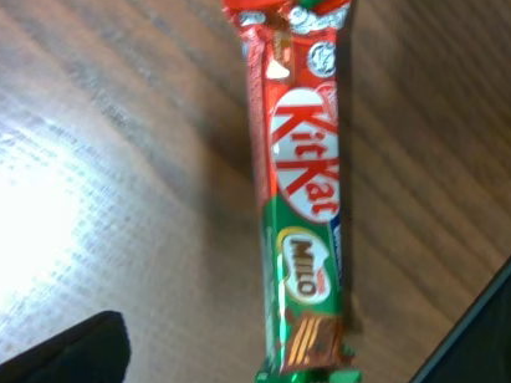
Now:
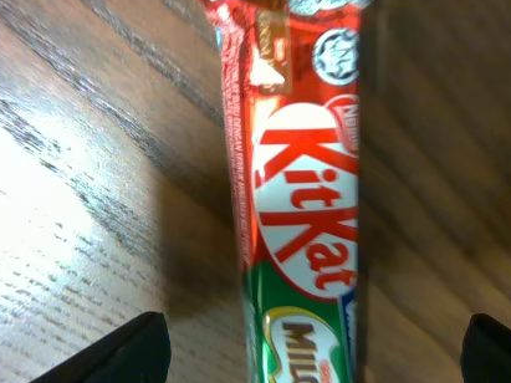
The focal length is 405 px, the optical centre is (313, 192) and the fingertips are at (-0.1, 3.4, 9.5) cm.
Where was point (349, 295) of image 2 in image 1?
[335, 220]
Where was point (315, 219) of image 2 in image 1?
[311, 166]
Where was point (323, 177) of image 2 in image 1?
[316, 137]
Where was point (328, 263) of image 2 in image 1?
[320, 196]
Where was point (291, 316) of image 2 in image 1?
[296, 235]
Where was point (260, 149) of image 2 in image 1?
[274, 119]
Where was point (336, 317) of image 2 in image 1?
[326, 236]
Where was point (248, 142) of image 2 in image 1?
[266, 115]
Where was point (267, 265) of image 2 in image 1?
[279, 198]
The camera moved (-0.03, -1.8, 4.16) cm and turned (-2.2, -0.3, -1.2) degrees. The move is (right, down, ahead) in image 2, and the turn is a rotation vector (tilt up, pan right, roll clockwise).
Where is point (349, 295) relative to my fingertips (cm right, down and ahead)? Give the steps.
In image 1: (335, 220)
Lens distortion: small
Corrected for the turn = (335, 220) rotated by (2.2, 0.3, 1.2) degrees = (337, 205)
Disparity in y = 205 - 295 = -90 px
Pixels from centre = 205 - 192 = 13 px
Depth = (focal length · move down - pixels from centre · move ahead) / disparity = (405 · (-1.8) - 13 · 4.16) / (-90) = (-729 - 54.08) / (-90) = -783.08 / (-90) = 8.7 cm
Right of the camera = (x - centre x) · depth / focal length = (349 - 313) · 8.7 / 405 = 0.8 cm
Down from the camera = (y - centre y) · depth / focal length = (295 - 192) · 8.7 / 405 = 2.2 cm
Offset = (right, down, depth) - fingertips = (0.8, 2.2, 8.7) - (-0.1, 3.4, 9.5) = (0.9, -1.2, -0.8) cm
If I closed now, would that point be between the fingertips? maybe
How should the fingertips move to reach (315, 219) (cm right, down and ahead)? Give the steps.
In image 1: (311, 166)
Lens distortion: small
Corrected for the turn = (311, 166) rotated by (2.2, 0.3, 1.2) degrees = (314, 150)
Disparity in y = 150 - 219 = -69 px
Pixels from centre = 150 - 192 = -42 px
Depth = (focal length · move down - pixels from centre · move ahead) / disparity = (405 · (-1.8) - (-42) · 4.16) / (-69) = (-729 - (-174.72)) / (-69) = -554.28 / (-69) = 8.0 cm
Right of the camera = (x - centre x) · depth / focal length = (315 - 313) · 8.0 / 405 = 0.0 cm
Down from the camera = (y - centre y) · depth / focal length = (219 - 192) · 8.0 / 405 = 0.5 cm
Offset = (right, down, depth) - fingertips = (0.0, 0.5, 8.0) - (-0.1, 3.4, 9.5) = (0.1, -2.9, -1.5) cm
If I closed now, would that point be between the fingertips? no
